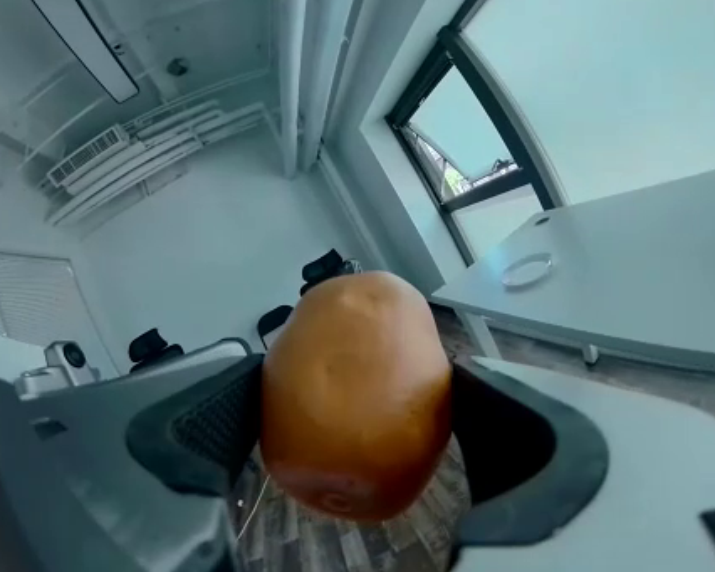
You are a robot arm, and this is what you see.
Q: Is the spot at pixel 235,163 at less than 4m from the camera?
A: Yep
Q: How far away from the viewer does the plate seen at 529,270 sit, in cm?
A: 59.1cm
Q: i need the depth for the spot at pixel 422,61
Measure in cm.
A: 114.1cm
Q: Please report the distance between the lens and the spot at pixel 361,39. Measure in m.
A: 1.011m
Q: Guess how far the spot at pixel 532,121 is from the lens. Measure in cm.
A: 93.1cm
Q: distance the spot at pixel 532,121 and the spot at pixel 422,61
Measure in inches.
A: 30.8in
